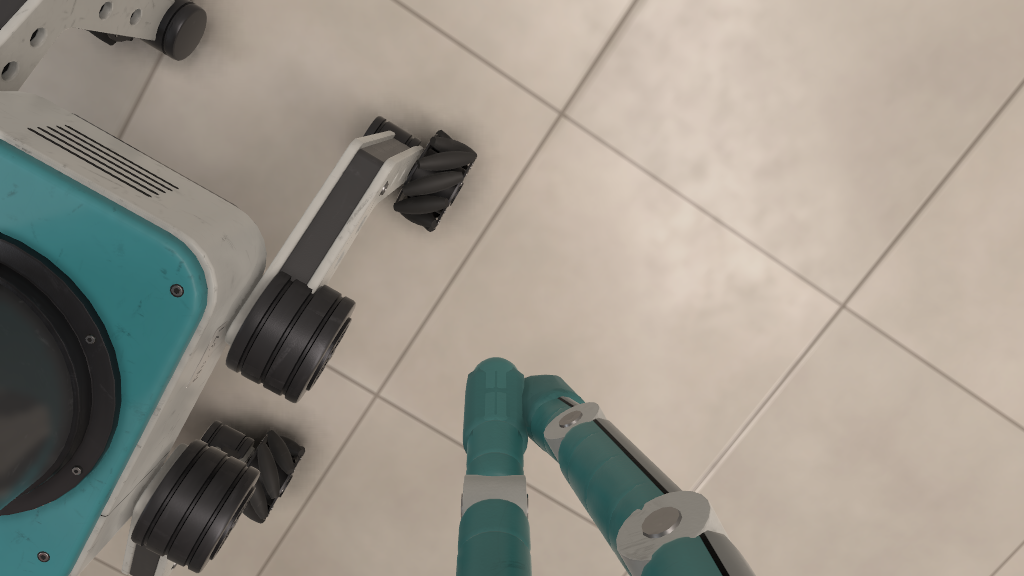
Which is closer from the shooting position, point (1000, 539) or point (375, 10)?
point (375, 10)

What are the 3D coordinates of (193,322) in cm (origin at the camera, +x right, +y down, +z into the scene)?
(-19.9, 2.2, 45.8)

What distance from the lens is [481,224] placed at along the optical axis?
0.843m

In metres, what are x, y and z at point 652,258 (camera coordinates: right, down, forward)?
(0.163, -0.034, 0.853)

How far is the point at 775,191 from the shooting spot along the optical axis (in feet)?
2.729

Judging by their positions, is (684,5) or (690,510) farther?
(684,5)

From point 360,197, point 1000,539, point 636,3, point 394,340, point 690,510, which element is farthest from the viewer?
point 1000,539

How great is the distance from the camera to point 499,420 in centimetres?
16.6

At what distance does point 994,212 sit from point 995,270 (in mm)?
69

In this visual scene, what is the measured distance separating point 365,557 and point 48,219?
656 millimetres

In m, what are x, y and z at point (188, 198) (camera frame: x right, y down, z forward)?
(-0.224, -0.062, 0.509)

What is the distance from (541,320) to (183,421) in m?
0.420

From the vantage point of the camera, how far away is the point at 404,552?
37.64 inches

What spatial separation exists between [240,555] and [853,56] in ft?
3.128

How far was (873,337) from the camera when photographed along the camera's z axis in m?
0.877

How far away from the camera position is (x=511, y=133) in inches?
32.14

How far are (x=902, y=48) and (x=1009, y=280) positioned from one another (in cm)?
30.4

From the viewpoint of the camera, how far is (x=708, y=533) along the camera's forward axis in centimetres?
9.3

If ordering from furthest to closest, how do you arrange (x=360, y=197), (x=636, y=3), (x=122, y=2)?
(x=636, y=3) > (x=122, y=2) > (x=360, y=197)

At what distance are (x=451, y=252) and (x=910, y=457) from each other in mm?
625

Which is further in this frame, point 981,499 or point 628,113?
point 981,499

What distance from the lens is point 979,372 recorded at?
88.8cm

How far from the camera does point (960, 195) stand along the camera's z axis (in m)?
0.832
